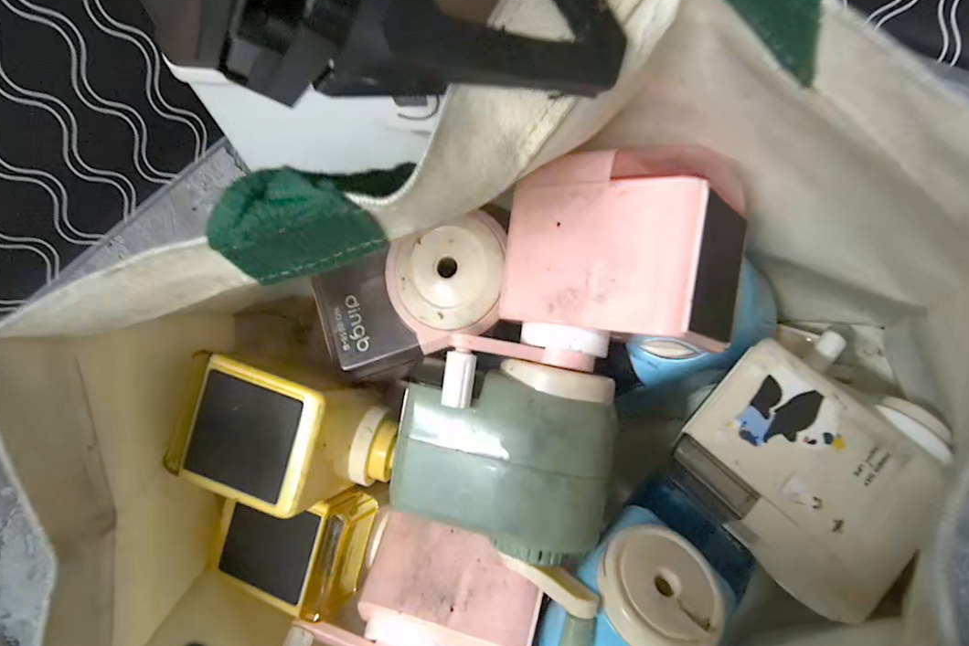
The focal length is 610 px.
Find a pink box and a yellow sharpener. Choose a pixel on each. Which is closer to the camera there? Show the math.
Pink box: at (628, 224), depth ≈ 21.9 cm
Yellow sharpener: at (299, 559), depth ≈ 26.4 cm
Compare the depths: 21.9 < 26.4
Answer: pink box
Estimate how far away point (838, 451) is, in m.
0.231
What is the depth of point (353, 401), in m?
0.259
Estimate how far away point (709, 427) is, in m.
0.243
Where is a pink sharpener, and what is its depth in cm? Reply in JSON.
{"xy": [445, 605], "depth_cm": 26.0}
